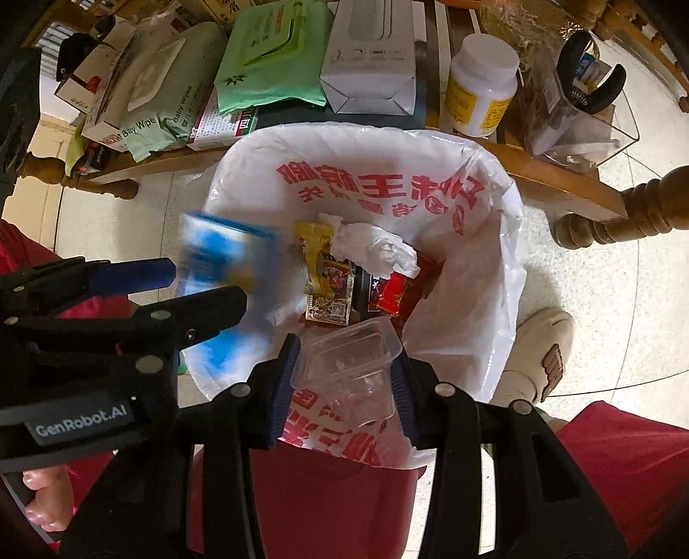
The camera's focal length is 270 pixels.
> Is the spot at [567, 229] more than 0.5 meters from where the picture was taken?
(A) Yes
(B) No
B
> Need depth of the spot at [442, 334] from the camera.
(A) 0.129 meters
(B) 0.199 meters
B
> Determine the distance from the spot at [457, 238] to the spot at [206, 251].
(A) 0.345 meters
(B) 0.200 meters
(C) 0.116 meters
B
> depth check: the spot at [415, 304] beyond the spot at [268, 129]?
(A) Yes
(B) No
A
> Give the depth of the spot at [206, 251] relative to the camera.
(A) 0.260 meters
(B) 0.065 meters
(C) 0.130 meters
C
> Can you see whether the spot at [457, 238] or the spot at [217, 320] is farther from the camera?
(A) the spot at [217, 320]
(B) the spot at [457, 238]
B
